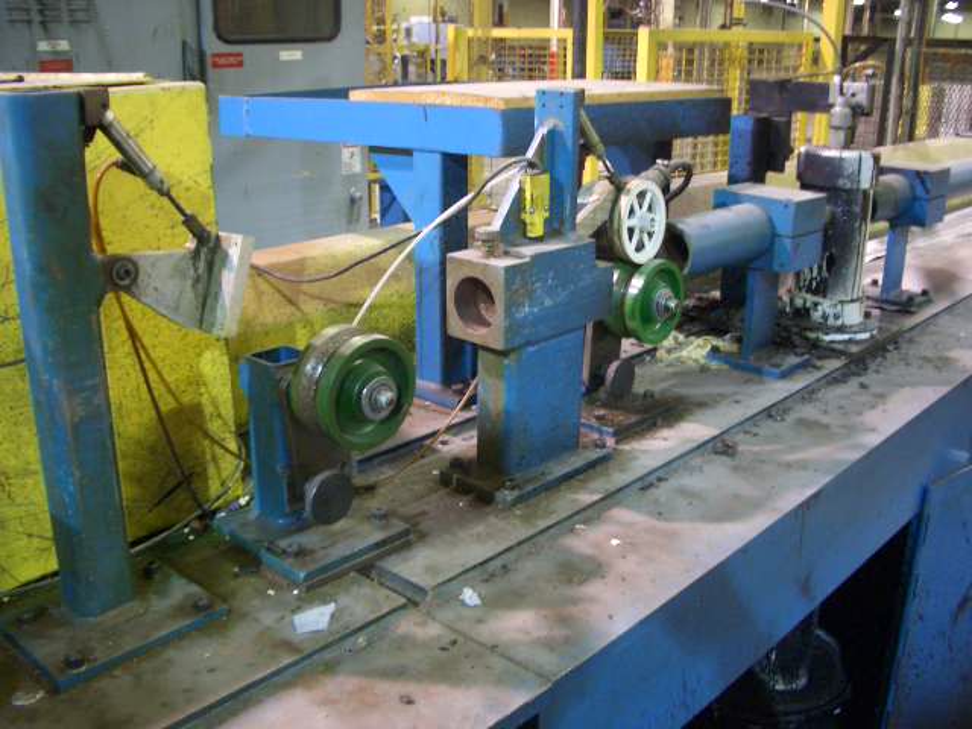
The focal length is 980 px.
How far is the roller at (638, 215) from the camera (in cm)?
218.0
